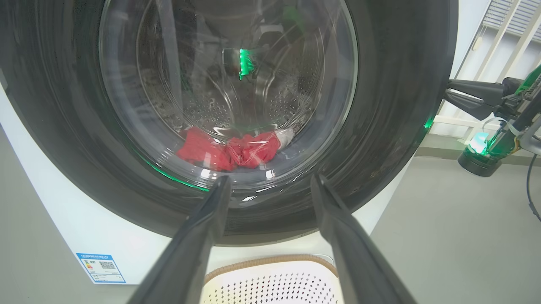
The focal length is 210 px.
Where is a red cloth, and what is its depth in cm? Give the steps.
Position in the image: (201, 150)
Edge pixels: (185, 141), (235, 166)
Size in pixels = sqrt((235 - 185)^2 + (166 - 141)^2) = 56 px
True size: about 9.5 cm
Distance from the camera = focal length * true size / size in pixels = 210 * 9.5 / 56 = 35.6 cm
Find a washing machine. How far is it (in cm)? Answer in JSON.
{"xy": [170, 94], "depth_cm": 31.3}
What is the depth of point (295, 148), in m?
0.352
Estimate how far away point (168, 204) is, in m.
0.306
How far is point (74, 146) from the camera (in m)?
0.242
